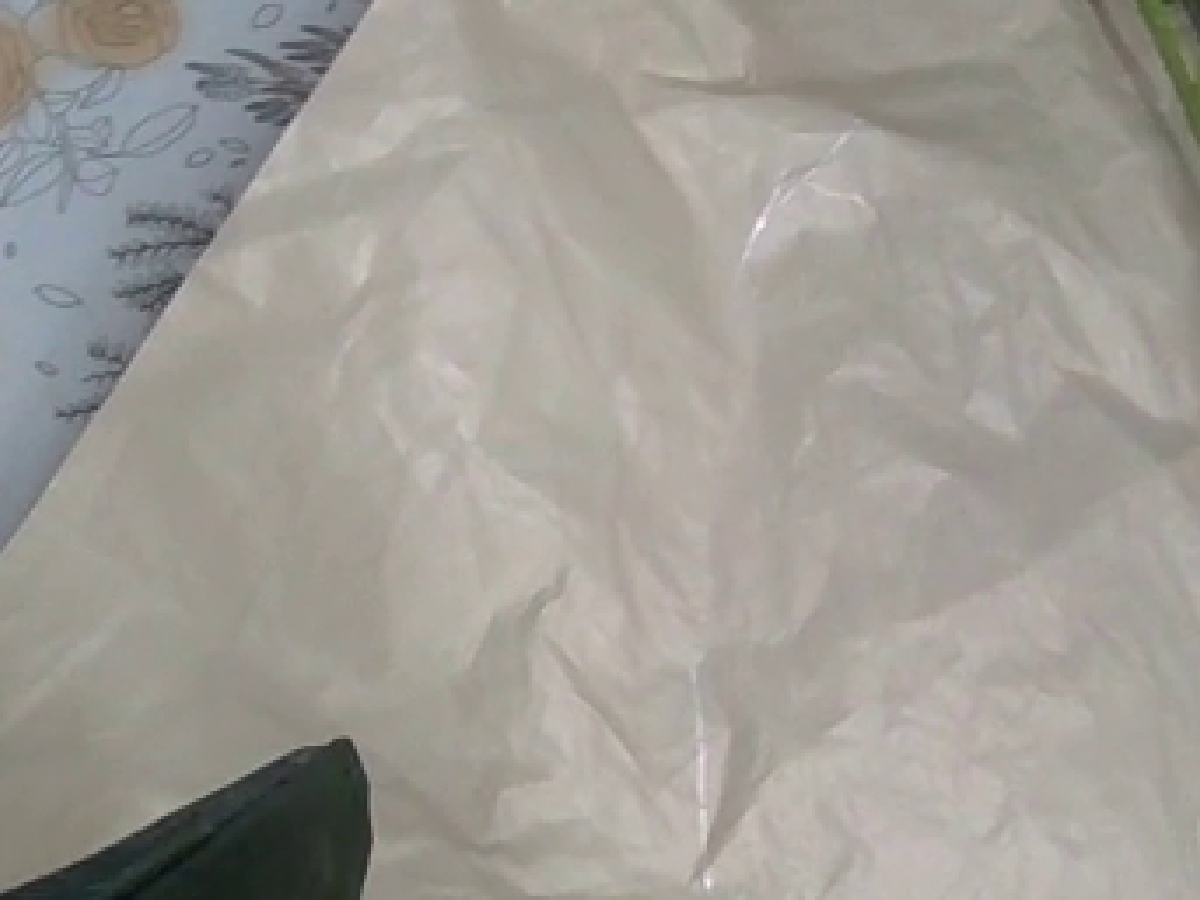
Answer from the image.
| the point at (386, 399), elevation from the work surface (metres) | 0.027 |
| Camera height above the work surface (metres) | 0.351 |
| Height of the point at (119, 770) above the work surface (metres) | 0.022 |
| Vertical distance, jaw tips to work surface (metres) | 0.206 |
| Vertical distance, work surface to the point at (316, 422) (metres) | 0.027 |
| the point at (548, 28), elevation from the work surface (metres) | 0.032 |
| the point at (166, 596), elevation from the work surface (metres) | 0.020 |
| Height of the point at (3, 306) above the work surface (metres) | 0.000 |
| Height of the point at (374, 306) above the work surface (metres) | 0.034 |
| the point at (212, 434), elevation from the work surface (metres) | 0.026 |
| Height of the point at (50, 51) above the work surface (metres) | 0.000 |
